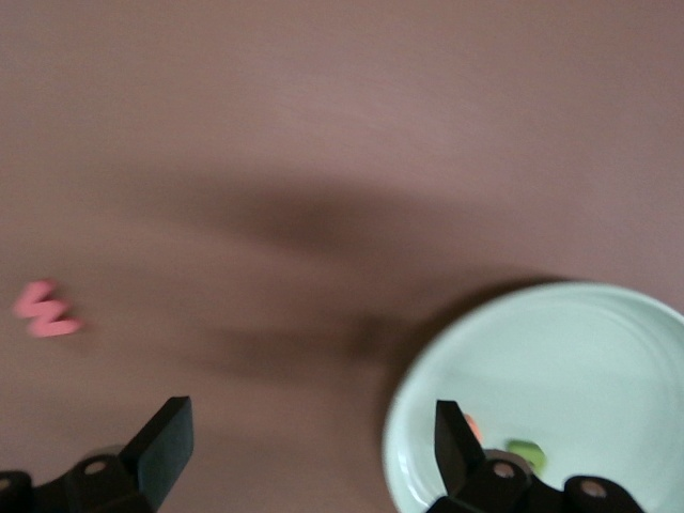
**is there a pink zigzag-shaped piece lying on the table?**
yes, there's one on the left side.

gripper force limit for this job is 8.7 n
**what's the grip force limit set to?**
8.7 n

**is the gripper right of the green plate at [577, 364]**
no

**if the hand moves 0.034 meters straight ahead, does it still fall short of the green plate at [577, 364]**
yes

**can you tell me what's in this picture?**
a pale green plate with a green piece and an orange piece on it, a pink zigzag-shaped piece on a brownish surface, and two black gripper jaws at the bottom.

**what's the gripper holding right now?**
nothing, the jaws are open

